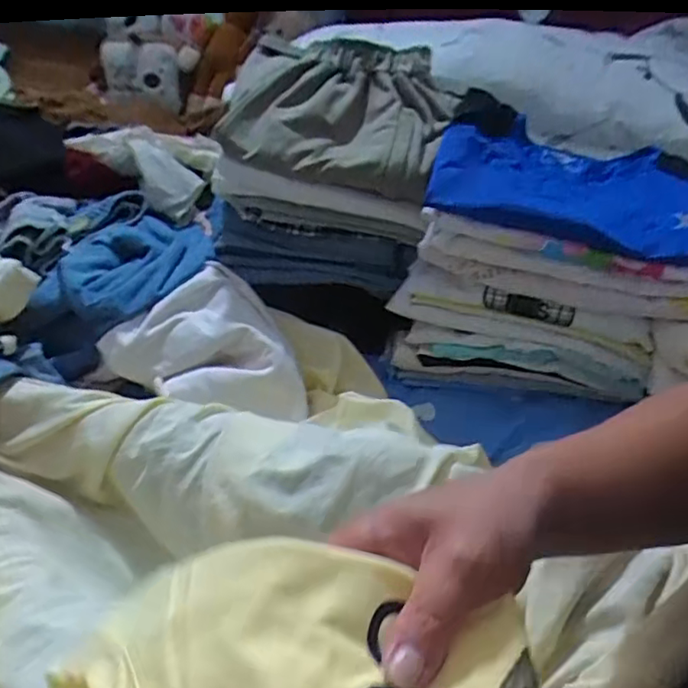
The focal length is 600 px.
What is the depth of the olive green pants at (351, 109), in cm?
69.2
